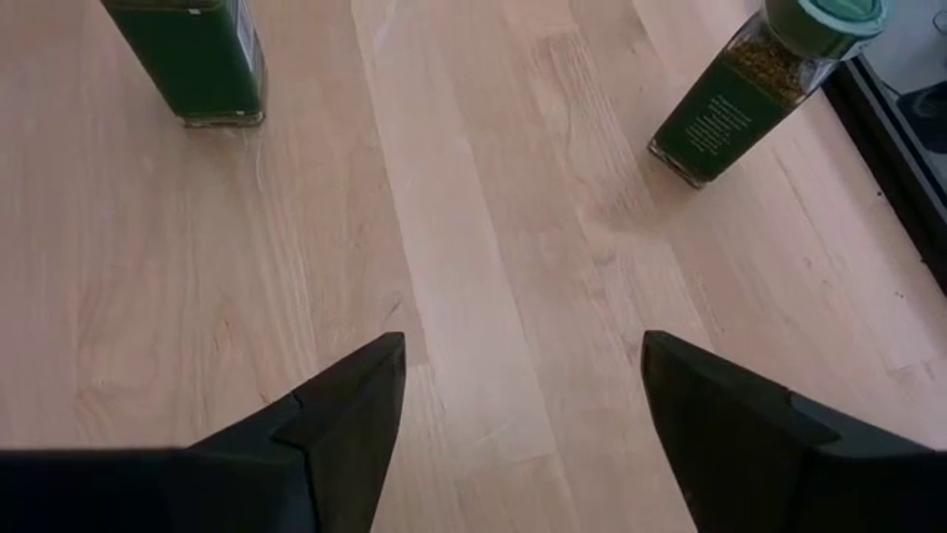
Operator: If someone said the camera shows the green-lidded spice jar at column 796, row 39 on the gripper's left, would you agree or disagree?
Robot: disagree
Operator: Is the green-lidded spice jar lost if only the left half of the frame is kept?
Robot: yes
